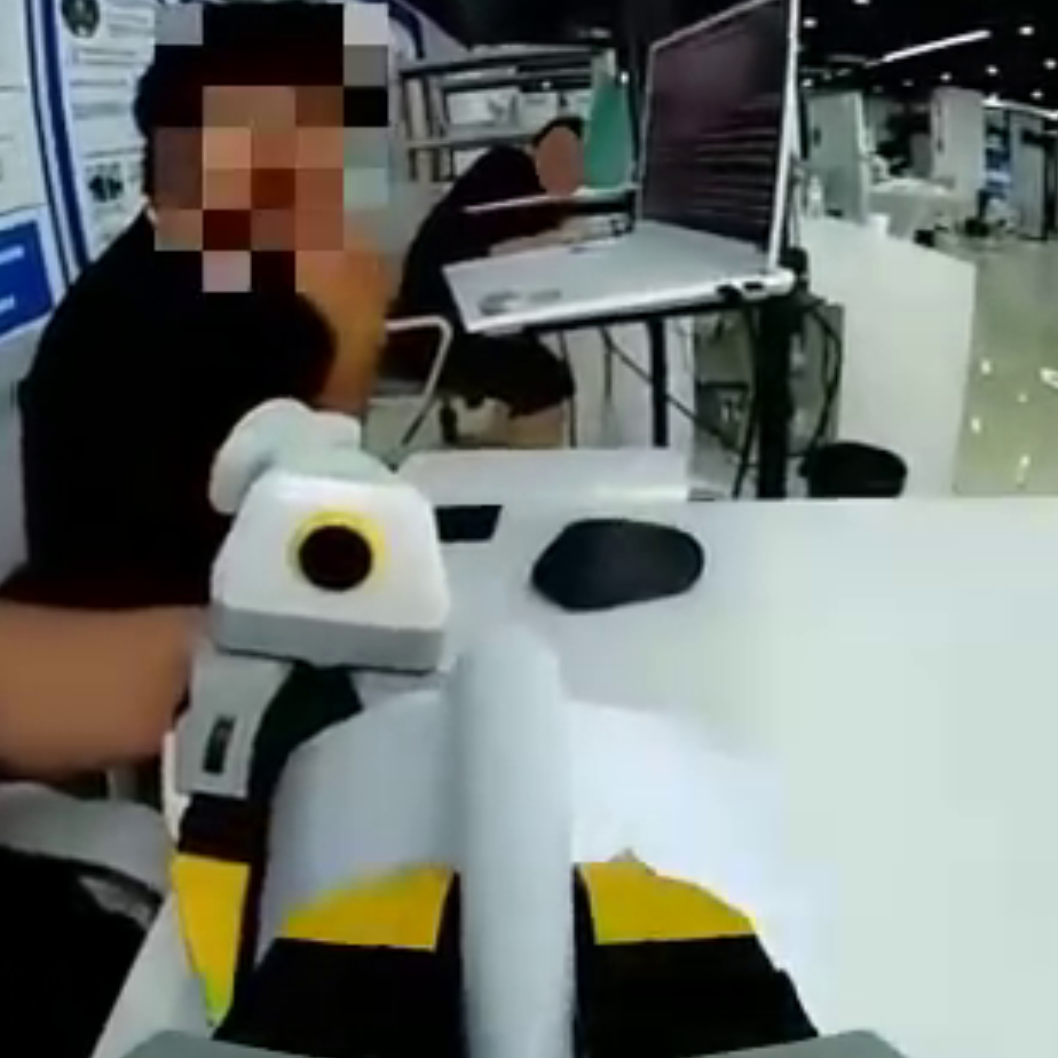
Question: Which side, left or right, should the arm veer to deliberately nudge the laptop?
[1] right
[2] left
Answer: 1

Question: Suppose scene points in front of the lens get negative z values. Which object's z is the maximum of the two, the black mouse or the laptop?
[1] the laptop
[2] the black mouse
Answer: 2

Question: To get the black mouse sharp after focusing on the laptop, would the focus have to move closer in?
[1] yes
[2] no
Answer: 1

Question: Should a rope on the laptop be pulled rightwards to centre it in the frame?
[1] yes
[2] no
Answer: 2

